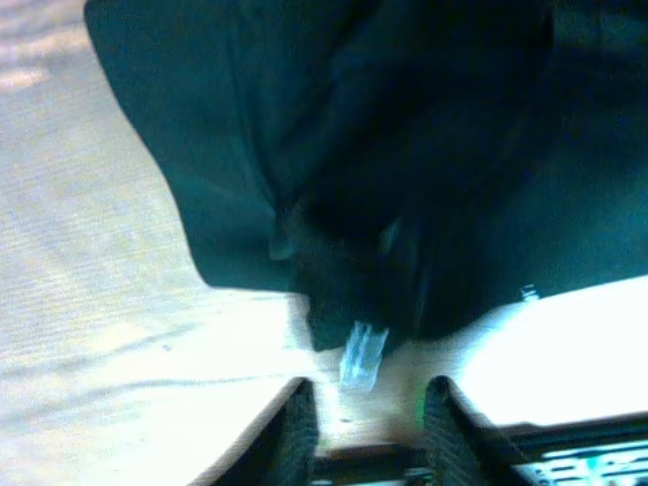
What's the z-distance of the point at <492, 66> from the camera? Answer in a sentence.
Along the camera's viewing axis, the point at <492, 66> is 7.5 inches out.
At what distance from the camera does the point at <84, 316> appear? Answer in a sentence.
The range from the camera to the point at <84, 316> is 13.6 inches.
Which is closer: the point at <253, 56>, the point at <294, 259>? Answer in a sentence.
Between the point at <294, 259> and the point at <253, 56>, the nearer to the camera turns out to be the point at <253, 56>.
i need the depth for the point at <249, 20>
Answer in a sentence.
The camera's distance to the point at <249, 20> comes out to 7.7 inches.
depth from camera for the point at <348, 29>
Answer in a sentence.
From the viewpoint of this photo, the point at <348, 29> is 7.5 inches away.
